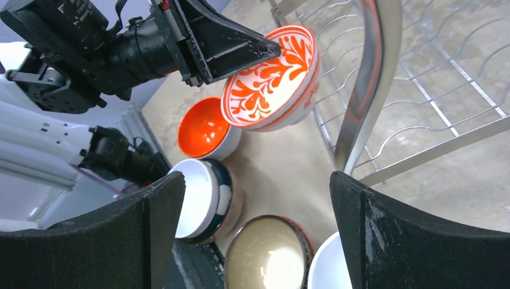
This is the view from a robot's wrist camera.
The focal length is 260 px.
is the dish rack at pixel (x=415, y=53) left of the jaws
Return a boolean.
false
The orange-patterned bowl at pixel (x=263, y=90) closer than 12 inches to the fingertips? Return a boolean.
true
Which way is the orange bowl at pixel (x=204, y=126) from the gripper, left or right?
left
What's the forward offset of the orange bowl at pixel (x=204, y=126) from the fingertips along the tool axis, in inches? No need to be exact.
10 inches
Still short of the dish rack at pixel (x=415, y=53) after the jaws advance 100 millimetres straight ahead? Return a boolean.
true
